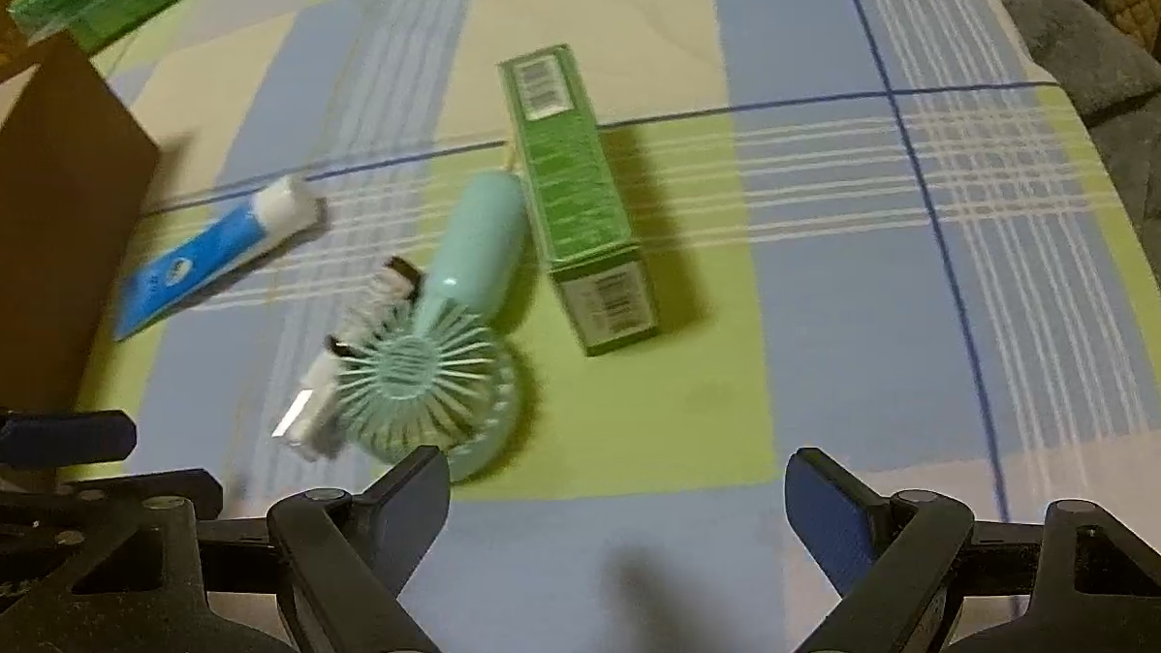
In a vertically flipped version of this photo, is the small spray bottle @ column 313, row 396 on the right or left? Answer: left
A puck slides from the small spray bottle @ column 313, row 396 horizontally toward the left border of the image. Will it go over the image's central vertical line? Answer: no
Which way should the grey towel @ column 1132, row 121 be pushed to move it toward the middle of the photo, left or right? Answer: left
